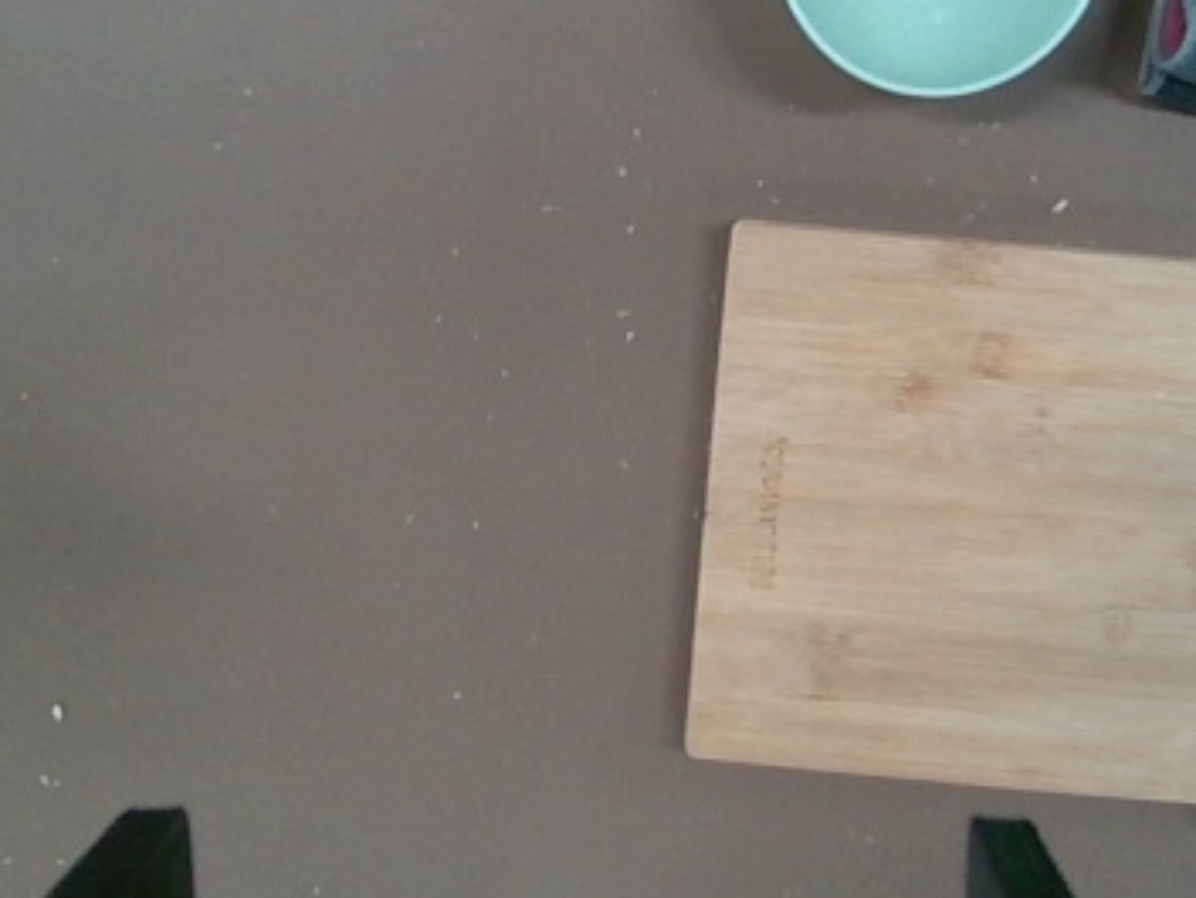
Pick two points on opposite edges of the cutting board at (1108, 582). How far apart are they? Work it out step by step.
Actual span ≈ 23.5 cm
Edge pixels: (1090, 793), (1137, 259)
Apparent span = √((1137 - 1090)² + (793 - 259)²) = 536 px
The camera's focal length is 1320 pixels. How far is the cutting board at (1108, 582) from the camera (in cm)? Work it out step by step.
Distance = focal length · actual span / apparent span = 1320 · 23.5 / 536 = 57.9 cm
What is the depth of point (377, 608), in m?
0.584
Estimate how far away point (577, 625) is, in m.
0.581
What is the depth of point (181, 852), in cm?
14.7
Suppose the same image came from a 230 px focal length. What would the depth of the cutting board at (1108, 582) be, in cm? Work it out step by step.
Distance = focal length · actual span / apparent span = 230 · 23.5 / 536 = 10.1 cm
